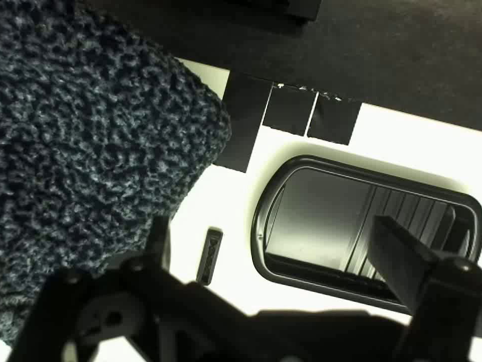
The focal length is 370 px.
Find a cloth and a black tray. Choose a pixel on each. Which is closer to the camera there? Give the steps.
Cloth: at (51, 129), depth ≈ 29.5 cm
Black tray: at (323, 199), depth ≈ 40.8 cm
Comparison: 29.5 < 40.8
Closer: cloth
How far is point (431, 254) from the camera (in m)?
0.128
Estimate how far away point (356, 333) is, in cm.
8.9
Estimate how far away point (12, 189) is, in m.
0.289
